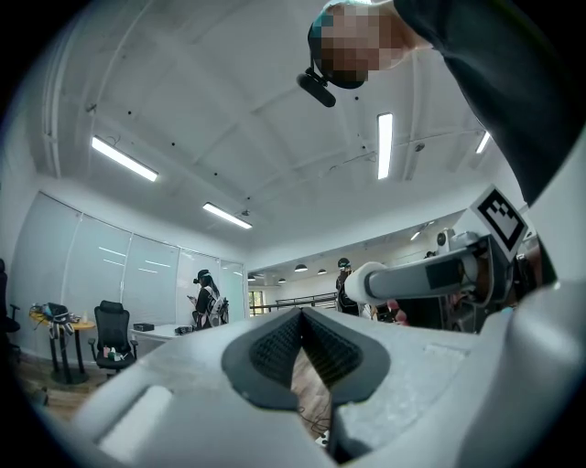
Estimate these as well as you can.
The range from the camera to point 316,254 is 11.0 ft.
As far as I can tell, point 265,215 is 12.8 ft from the camera.
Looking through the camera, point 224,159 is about 7.4 ft away.
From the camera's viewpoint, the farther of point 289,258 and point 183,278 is point 289,258.
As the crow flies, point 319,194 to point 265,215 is 5.3 ft.
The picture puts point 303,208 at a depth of 12.7 ft.
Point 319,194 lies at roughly 11.3 ft from the camera.
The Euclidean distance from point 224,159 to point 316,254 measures 9.4 ft.
